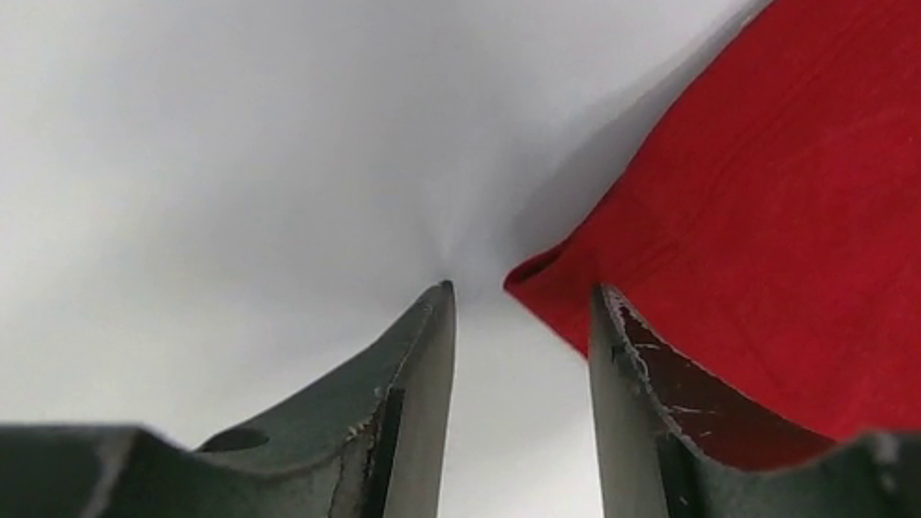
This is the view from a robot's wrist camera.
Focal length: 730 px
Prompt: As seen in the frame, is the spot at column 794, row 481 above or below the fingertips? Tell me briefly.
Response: The spot at column 794, row 481 appears below the fingertips in the frame.

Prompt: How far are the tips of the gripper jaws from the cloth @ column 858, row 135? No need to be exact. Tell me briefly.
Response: The gap from the gripper tips to the cloth @ column 858, row 135 is around 9 cm.

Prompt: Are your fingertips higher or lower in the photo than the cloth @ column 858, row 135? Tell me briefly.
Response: In the photo, the fingertips appear lower than the cloth @ column 858, row 135.

